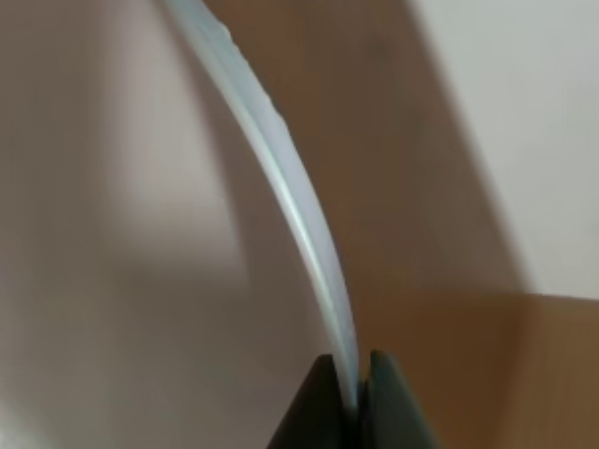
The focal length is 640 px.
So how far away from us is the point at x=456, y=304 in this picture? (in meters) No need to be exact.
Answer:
About 0.68 meters.
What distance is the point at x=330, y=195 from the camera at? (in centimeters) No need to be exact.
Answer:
About 49 centimeters.
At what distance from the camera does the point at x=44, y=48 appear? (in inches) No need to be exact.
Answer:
About 4 inches.
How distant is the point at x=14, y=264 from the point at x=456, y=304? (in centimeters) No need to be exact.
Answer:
About 61 centimeters.
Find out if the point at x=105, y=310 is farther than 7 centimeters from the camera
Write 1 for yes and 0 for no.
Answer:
1
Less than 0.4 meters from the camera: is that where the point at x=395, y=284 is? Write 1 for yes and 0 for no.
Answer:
0
